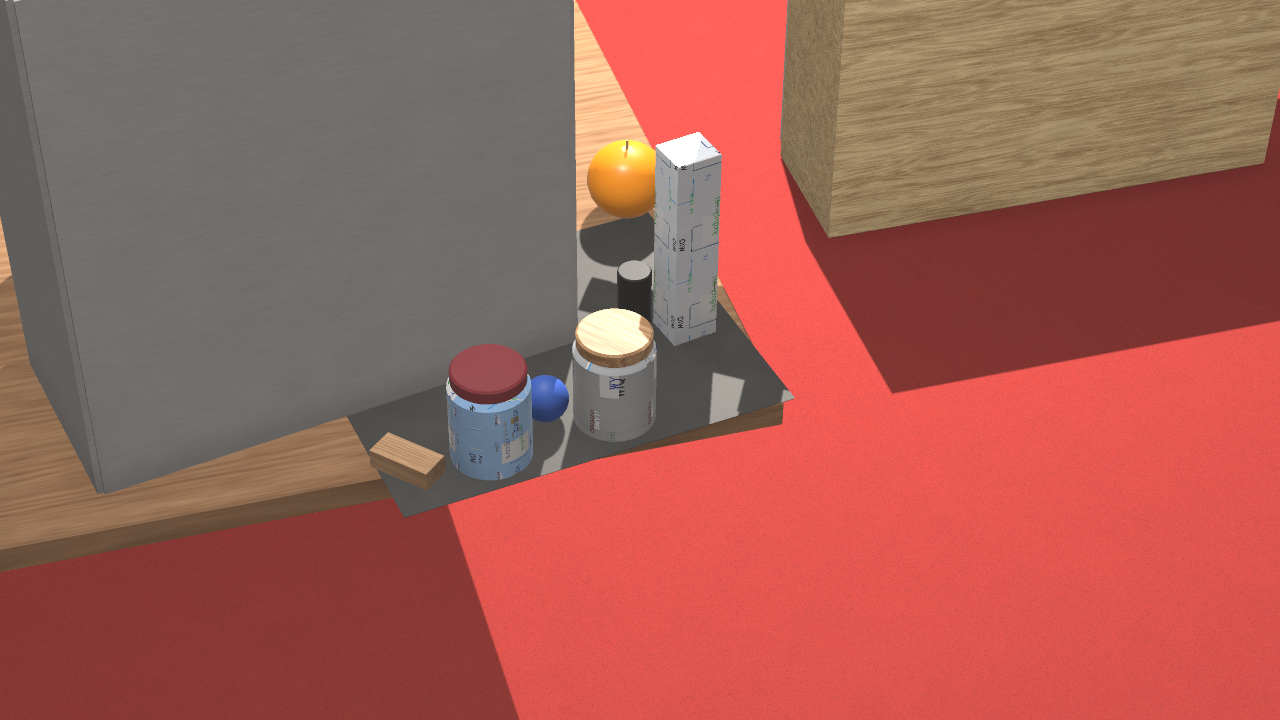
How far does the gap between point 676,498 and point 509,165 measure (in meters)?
0.97

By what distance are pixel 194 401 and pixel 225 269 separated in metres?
0.14

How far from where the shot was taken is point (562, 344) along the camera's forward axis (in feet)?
7.44

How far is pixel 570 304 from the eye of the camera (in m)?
2.24

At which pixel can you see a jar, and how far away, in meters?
[614,375], 2.105 meters

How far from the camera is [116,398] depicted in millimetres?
2049

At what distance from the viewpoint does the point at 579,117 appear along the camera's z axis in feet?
8.42

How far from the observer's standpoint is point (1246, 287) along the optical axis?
3343 millimetres

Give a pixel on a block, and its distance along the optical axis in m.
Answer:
(407, 461), 2.111 m

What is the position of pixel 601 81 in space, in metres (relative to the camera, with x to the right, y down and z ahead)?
(-0.042, -0.304, 2.621)

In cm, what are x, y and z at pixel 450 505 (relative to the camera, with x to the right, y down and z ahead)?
(-23.6, 18.1, 299.0)

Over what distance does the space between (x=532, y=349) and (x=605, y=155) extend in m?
0.25

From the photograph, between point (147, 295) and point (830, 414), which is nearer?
point (147, 295)

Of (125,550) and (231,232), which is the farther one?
(125,550)

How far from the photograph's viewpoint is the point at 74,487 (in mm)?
2113

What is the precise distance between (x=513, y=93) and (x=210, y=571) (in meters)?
1.05

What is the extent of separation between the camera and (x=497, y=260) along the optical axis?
2.17 metres

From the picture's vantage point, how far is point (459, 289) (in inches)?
85.22

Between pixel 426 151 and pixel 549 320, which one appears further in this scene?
pixel 549 320
